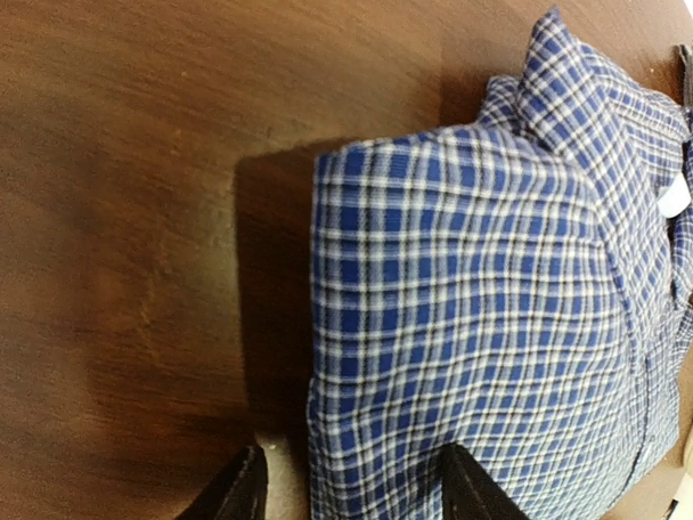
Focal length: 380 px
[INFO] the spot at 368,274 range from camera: 79 millimeters
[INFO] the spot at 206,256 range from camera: 84 millimeters
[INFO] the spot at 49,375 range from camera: 69 millimeters
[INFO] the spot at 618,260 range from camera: 104 millimeters
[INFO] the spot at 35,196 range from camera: 64 millimeters
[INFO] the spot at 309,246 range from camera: 94 millimeters
